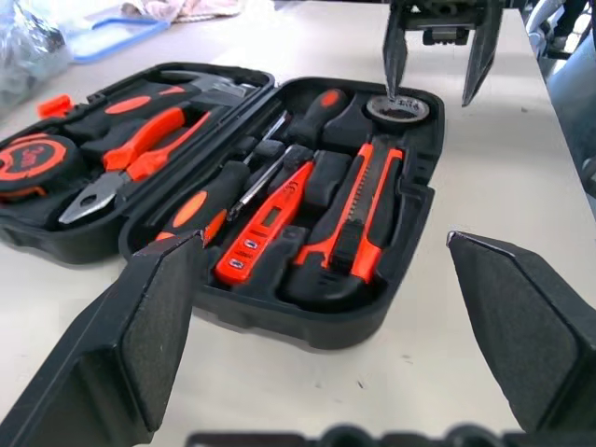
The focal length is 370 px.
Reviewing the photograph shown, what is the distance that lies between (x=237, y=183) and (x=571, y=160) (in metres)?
0.264

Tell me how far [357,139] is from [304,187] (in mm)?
67

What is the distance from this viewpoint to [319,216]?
221 millimetres

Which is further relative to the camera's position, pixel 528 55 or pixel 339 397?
pixel 528 55

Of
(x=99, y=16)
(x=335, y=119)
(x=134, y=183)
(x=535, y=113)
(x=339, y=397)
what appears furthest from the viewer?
(x=99, y=16)

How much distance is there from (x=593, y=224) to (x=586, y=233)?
1.3 cm

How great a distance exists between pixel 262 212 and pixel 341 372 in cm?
9.4

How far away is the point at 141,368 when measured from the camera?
6.4 centimetres

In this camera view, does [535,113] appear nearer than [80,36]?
Yes

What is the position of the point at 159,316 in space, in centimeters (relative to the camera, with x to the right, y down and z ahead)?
(-2.7, 1.8, 7.2)

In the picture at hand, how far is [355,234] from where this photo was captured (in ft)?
0.631

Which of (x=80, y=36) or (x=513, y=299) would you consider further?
(x=80, y=36)

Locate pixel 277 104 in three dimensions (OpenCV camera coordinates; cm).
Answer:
(-1.8, -10.3, 31.6)

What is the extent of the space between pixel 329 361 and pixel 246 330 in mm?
45

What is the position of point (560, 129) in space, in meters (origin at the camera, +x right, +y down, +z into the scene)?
(0.235, -0.085, 0.327)

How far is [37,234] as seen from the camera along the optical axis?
0.662ft

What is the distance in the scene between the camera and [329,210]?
0.212 m

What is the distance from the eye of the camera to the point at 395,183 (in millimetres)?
229

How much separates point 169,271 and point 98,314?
0.018 metres

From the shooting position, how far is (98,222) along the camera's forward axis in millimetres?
199

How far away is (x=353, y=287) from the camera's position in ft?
0.550

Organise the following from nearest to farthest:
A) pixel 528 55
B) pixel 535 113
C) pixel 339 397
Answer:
pixel 339 397 < pixel 535 113 < pixel 528 55

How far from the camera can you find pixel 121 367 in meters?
0.059
